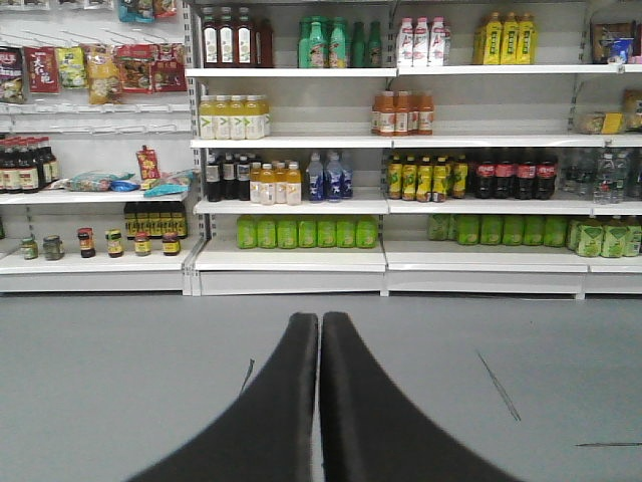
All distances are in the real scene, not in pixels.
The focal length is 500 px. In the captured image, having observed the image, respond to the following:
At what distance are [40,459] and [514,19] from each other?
7.436 feet

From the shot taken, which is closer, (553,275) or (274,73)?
(274,73)

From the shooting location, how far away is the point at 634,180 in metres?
2.304

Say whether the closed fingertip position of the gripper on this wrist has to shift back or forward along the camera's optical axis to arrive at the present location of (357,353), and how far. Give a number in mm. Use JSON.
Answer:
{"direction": "back", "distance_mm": 26}

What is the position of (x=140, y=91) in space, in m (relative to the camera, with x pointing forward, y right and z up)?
(2.391, -0.859, 0.646)

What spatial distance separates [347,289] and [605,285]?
1.153 metres

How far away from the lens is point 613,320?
81.26 inches

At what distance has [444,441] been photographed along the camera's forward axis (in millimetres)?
67

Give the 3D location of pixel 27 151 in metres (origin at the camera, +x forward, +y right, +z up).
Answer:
(2.255, -1.318, 0.340)

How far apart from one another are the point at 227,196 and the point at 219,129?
335 mm

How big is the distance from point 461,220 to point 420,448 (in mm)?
2455

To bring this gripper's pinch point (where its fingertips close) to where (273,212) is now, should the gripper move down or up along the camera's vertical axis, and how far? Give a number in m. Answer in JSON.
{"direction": "up", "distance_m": 0.094}

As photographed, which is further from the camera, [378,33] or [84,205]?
[84,205]

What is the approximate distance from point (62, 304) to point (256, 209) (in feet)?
3.126

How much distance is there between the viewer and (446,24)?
84.21 inches

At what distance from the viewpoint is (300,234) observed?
2.418 m

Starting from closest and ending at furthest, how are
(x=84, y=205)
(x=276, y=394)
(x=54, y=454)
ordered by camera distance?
(x=276, y=394) < (x=54, y=454) < (x=84, y=205)

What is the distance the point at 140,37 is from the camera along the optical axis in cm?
235.4

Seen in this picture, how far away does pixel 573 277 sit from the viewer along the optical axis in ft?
7.396

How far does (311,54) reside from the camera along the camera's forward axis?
2.074m

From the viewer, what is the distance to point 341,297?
2280 mm

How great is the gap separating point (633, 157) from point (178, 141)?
215.0cm

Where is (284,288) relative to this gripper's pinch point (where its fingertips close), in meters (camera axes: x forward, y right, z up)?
(2.173, -0.167, -0.258)

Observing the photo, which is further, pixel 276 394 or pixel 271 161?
pixel 271 161

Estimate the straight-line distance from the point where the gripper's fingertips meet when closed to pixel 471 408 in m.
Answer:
1.588

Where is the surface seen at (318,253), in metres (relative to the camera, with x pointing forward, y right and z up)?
(2.390, -0.010, -0.131)

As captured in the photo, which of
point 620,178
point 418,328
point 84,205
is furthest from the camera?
point 84,205
